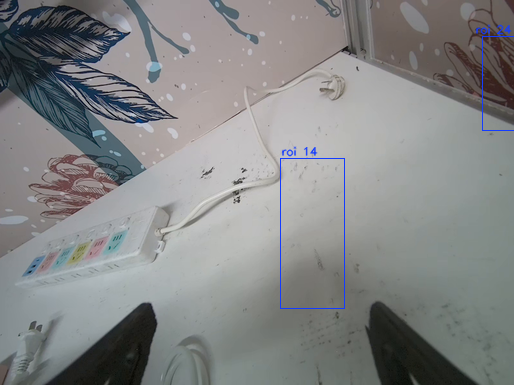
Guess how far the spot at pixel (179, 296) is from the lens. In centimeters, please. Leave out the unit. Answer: 25.0
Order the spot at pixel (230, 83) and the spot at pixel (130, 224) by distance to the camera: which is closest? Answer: spot at pixel (130, 224)
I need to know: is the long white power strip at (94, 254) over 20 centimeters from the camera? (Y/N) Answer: Y
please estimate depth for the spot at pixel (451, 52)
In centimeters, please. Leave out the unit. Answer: 28.9
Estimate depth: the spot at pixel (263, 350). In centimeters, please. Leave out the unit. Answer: 18.3
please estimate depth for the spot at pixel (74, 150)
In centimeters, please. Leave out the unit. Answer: 50.6
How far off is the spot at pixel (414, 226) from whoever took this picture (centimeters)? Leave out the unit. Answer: 18.6
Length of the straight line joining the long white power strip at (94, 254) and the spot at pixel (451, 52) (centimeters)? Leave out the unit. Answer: 58.0
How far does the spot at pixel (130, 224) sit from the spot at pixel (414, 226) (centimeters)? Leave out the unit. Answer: 36.9
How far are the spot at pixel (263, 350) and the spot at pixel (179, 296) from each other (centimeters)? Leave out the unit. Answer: 11.5
